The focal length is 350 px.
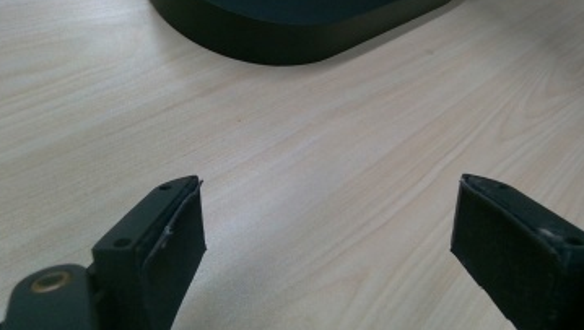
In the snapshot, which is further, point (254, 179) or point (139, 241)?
point (254, 179)

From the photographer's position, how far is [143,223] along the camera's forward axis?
73mm

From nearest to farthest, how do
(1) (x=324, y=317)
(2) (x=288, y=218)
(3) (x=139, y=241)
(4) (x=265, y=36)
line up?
(3) (x=139, y=241)
(1) (x=324, y=317)
(2) (x=288, y=218)
(4) (x=265, y=36)

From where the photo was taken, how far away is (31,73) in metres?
0.169

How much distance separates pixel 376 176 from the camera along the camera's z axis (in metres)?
0.185

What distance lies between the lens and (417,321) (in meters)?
0.148

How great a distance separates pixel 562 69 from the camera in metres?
0.290

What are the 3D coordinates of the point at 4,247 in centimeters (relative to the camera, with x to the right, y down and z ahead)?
(-10.5, 3.0, 12.8)

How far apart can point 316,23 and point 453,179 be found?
0.377ft

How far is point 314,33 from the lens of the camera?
199 millimetres

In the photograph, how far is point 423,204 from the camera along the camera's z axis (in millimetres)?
182

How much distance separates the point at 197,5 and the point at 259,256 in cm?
13.2

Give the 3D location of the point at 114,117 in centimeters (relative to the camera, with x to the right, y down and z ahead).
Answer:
(-8.4, -2.2, 16.7)

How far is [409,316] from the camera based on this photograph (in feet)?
0.486

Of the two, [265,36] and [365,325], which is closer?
[365,325]

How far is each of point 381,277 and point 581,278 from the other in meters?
0.097

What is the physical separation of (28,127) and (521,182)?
0.259 meters

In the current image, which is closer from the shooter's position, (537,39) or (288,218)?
(288,218)

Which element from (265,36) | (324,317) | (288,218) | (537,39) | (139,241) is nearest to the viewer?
(139,241)

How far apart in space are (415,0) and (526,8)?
0.159 metres

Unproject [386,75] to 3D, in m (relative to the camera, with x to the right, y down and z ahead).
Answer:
(0.062, -0.058, 0.231)

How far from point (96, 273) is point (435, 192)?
16.7 cm

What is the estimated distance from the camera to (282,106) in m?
0.196
